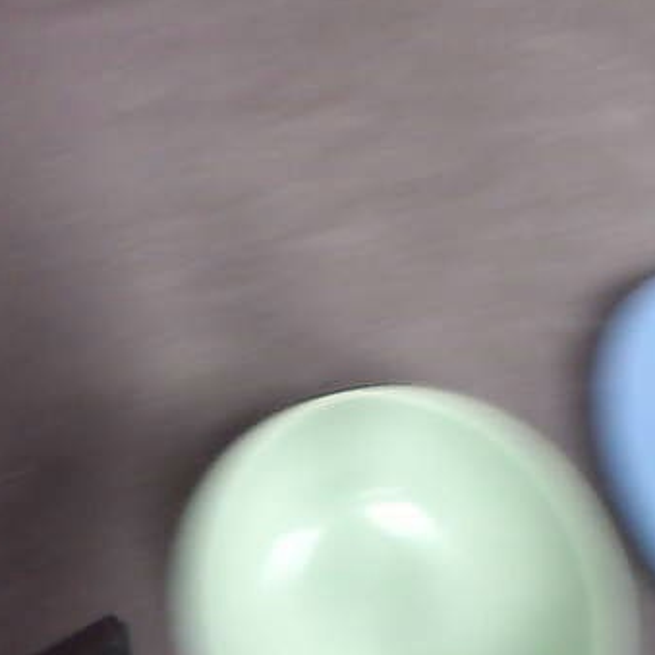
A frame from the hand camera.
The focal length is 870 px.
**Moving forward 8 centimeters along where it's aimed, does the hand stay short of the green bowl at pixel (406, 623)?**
yes

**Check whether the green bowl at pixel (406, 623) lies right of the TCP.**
no

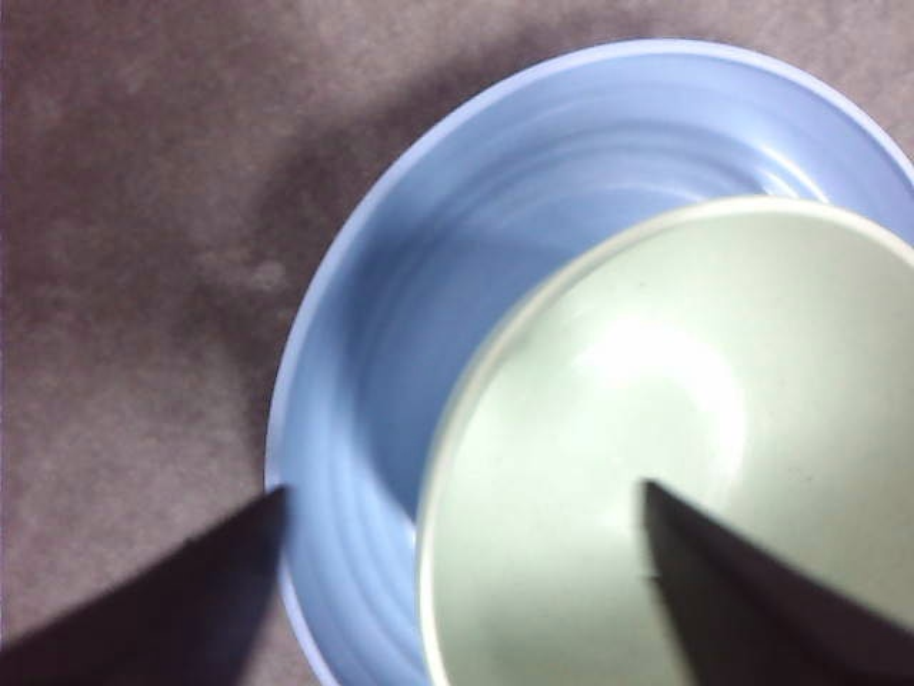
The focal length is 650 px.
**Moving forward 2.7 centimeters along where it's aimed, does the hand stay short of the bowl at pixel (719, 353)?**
yes

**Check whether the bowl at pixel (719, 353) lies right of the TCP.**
yes

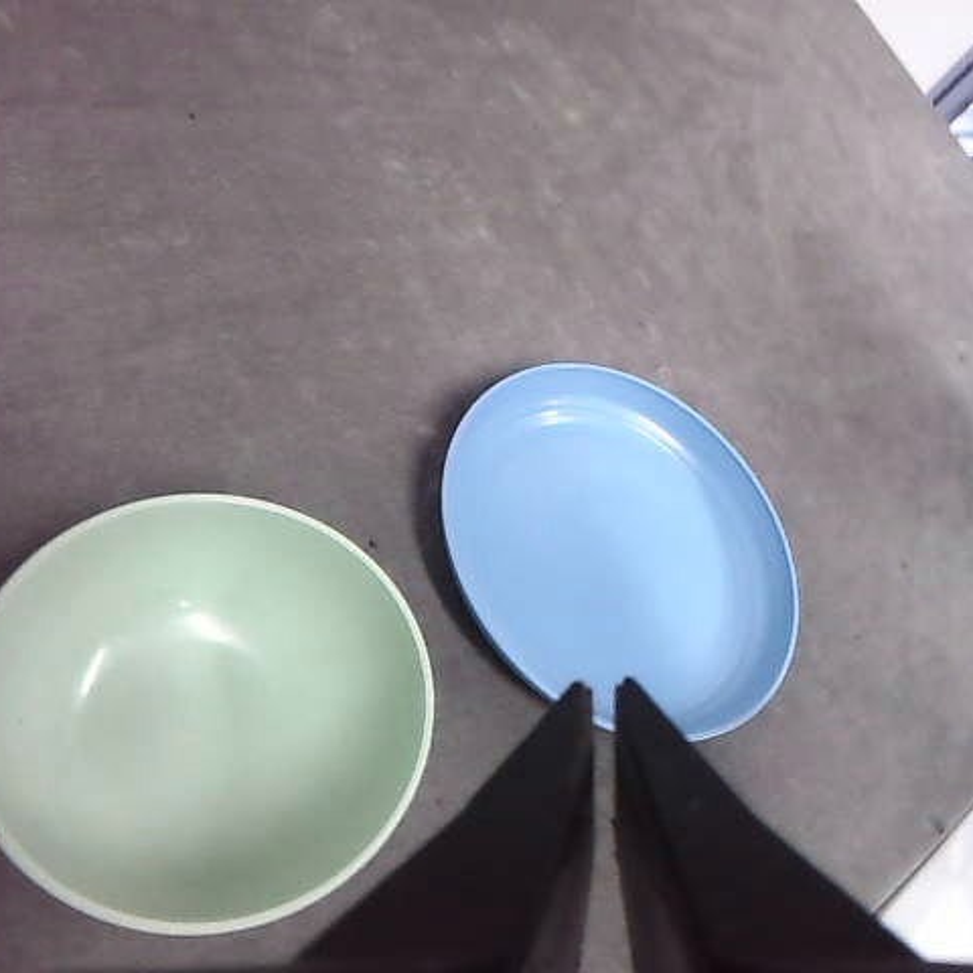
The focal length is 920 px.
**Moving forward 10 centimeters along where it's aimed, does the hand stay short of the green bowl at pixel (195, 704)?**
yes

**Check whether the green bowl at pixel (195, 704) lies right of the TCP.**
no

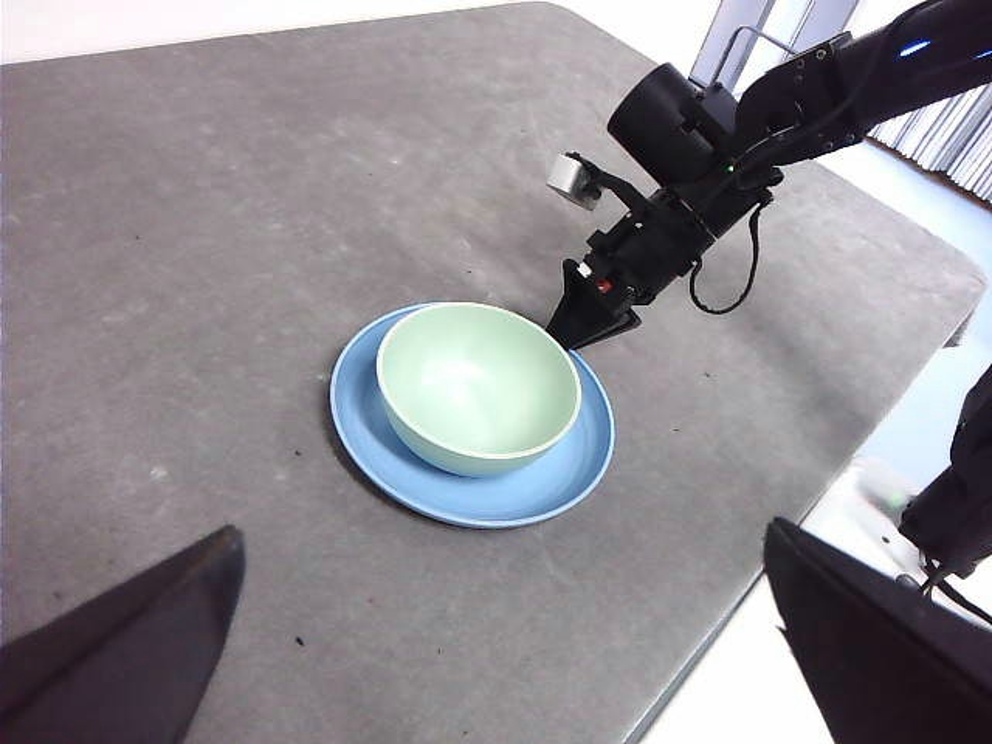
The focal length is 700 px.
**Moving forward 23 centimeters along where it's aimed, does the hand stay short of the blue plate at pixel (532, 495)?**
yes

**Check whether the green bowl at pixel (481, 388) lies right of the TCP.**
no

